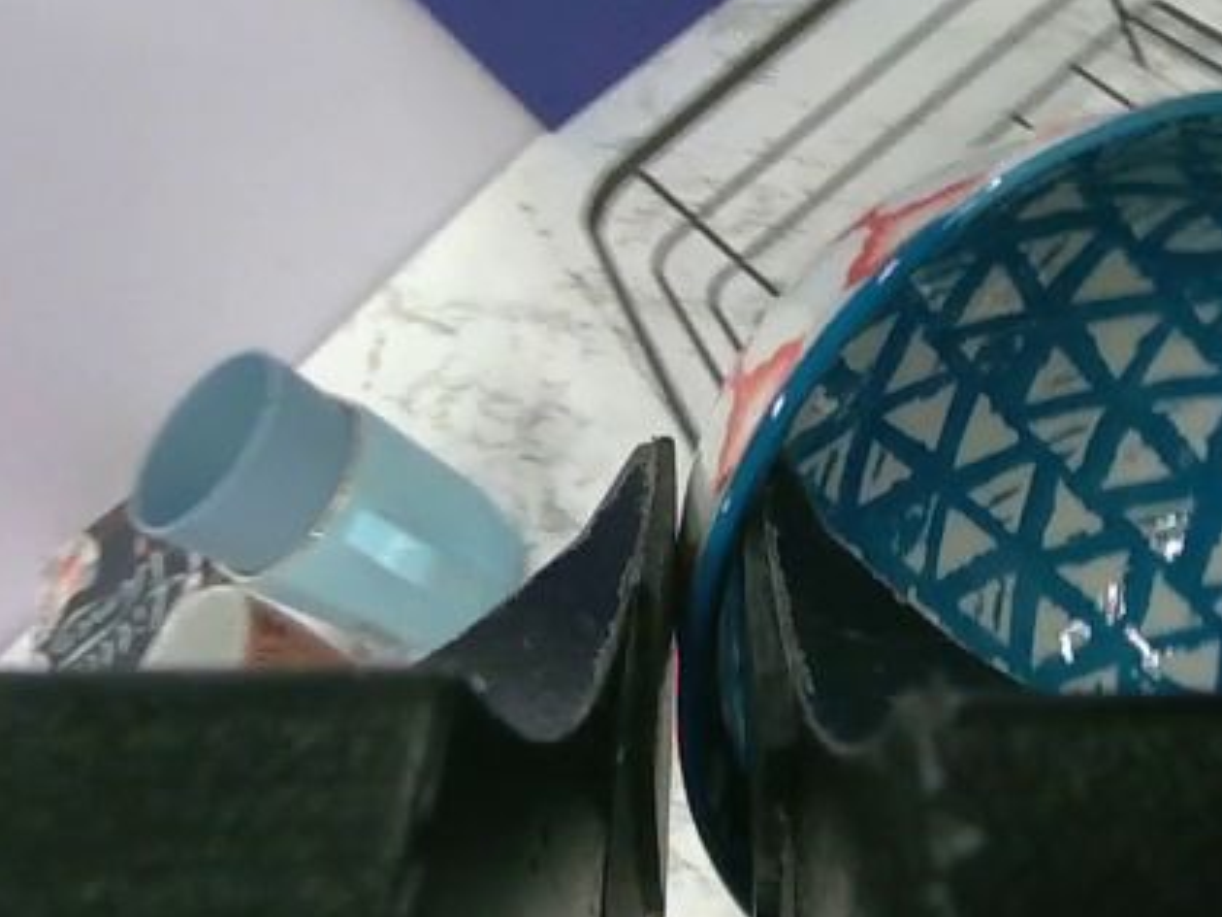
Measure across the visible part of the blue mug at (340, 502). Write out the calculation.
Physical span ≈ 7.8 cm
Endpoints: (287, 604), (383, 421)
Span in the image = √((383 - 287)² + (604 - 421)²) = 207 px
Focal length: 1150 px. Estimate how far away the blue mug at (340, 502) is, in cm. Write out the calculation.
Depth = focal length × physical span / span in the image = 1150 × 7.8 / 207 = 43.3 cm
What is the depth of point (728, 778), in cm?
11.6
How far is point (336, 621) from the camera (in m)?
0.459
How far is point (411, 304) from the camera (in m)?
0.698
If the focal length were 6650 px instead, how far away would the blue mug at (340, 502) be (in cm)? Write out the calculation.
Depth = focal length × physical span / span in the image = 6650 × 7.8 / 207 = 250.6 cm
